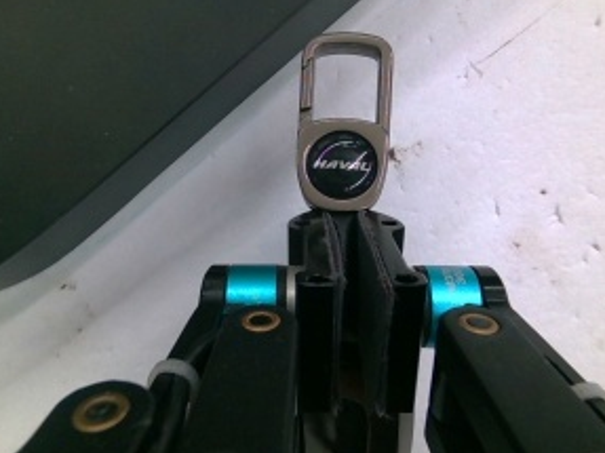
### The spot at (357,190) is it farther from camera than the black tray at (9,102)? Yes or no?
No

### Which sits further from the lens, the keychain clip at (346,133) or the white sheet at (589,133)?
The white sheet

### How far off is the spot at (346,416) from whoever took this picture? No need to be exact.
Approximately 0.08 metres

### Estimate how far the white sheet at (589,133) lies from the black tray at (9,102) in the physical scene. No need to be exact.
Approximately 0.20 metres

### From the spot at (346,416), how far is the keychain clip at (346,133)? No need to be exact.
Approximately 0.06 metres

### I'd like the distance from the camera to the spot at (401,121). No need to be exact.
Approximately 0.16 metres

